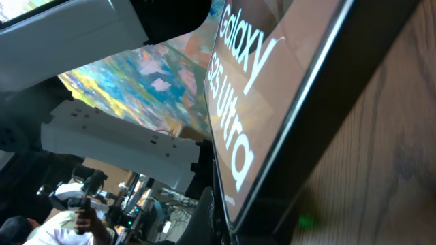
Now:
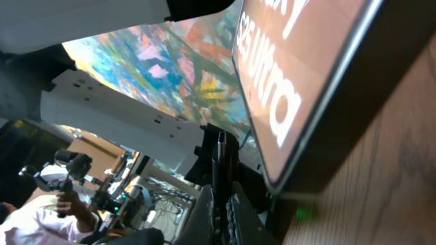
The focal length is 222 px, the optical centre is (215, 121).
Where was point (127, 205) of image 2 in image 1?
[140, 218]
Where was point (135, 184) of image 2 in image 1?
[147, 197]
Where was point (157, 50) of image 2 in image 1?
[158, 65]
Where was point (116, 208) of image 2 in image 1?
[129, 222]
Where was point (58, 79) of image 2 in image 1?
[56, 111]
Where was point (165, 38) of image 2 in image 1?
[165, 52]
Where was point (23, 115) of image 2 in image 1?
[25, 147]
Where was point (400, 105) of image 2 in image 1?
[393, 107]
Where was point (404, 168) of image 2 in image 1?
[399, 172]
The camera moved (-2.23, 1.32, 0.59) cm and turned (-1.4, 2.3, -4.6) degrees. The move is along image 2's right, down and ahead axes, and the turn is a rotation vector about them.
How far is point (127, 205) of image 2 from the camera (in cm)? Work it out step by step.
Match in image 1: (140, 218)
Lens distortion: small
Without the rotation = (140, 218) rotated by (1.4, -2.3, 4.6) degrees = (123, 206)
Shift in x = 123 − 127 = -4 px, too small to triangulate
Depth by eye ≈ 129.4 cm
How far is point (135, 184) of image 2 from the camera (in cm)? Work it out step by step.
Match in image 1: (147, 197)
Lens distortion: small
Without the rotation = (147, 197) rotated by (1.4, -2.3, 4.6) degrees = (132, 186)
Shift in x = 132 − 135 = -3 px, too small to triangulate
Depth by eye ≈ 131.8 cm
